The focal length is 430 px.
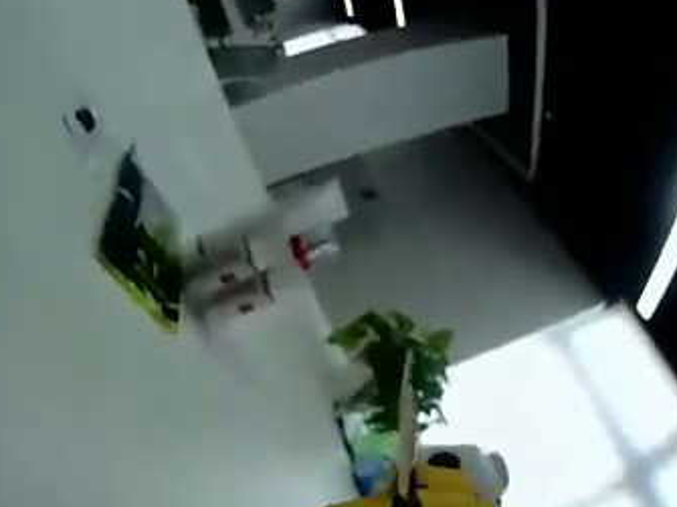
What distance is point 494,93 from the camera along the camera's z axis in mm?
3103

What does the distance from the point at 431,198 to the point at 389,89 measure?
1.008m

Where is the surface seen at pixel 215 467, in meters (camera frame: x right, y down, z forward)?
(-0.110, 0.176, 0.321)

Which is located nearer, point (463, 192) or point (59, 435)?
point (59, 435)

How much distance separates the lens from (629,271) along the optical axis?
265.4cm

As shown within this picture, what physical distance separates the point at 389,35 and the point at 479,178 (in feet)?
4.799

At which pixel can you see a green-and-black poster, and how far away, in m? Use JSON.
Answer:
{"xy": [142, 243], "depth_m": 0.348}

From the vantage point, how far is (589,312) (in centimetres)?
260.4

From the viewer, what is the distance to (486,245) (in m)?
3.110

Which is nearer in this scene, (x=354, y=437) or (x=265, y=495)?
(x=265, y=495)

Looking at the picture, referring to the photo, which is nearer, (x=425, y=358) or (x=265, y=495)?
(x=265, y=495)

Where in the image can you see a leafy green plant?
(397, 360)

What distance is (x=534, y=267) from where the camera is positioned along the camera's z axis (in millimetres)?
2924

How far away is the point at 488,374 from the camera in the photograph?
8.168 ft

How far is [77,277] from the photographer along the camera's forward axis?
24.3cm

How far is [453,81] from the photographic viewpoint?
2.970 metres

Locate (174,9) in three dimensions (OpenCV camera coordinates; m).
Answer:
(-0.347, -0.498, 0.725)

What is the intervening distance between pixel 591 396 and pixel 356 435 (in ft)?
6.472

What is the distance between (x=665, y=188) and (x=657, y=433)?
1626 mm
